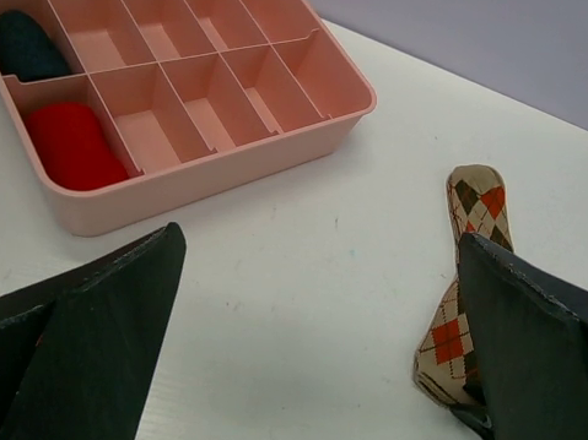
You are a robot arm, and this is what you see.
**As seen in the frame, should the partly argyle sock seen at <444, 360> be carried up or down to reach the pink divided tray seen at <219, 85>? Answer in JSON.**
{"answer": "up"}

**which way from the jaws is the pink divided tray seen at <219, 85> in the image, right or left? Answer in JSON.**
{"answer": "left"}

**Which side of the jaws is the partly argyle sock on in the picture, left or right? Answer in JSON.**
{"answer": "right"}

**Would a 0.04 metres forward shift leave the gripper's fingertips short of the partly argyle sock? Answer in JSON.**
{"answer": true}

